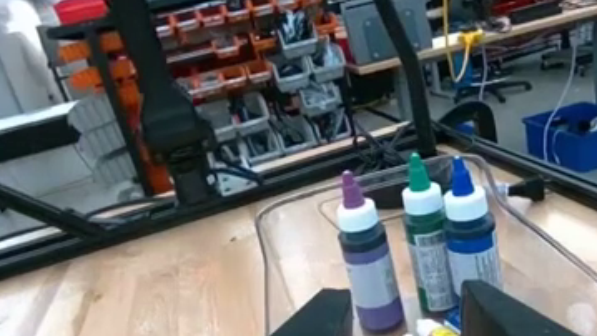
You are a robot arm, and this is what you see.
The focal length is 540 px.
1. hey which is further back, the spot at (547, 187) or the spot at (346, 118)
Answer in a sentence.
The spot at (346, 118) is more distant.
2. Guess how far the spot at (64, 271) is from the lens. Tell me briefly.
Close to 27.4 inches.
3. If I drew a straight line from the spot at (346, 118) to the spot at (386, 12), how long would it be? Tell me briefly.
71.6 inches or so.
